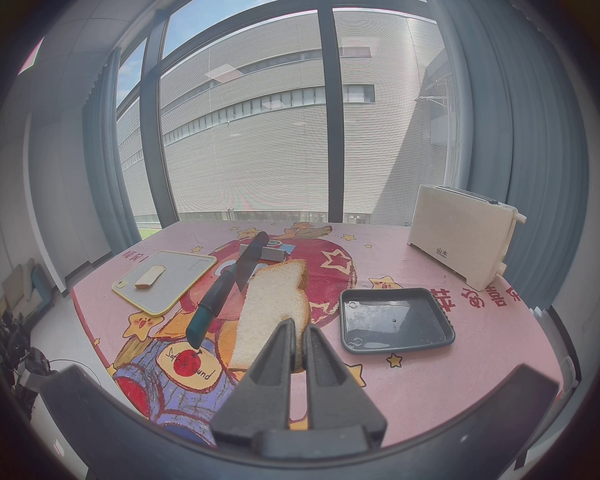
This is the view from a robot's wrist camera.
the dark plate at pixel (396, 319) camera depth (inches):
7.7
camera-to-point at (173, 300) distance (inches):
9.7
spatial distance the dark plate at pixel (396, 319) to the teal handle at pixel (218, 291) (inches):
9.7
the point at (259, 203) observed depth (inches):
39.8
